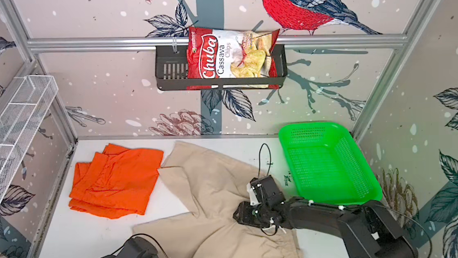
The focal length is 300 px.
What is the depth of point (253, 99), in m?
1.153
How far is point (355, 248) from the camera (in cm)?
51.2
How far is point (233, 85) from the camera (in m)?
0.909
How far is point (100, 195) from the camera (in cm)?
100.0
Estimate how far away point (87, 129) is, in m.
1.240
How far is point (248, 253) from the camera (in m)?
0.894
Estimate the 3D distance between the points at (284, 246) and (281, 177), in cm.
28.7
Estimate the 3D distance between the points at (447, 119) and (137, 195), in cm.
92.0
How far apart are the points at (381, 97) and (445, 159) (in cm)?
36.5
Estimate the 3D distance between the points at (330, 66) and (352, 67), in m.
0.083
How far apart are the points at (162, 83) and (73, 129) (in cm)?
51.6
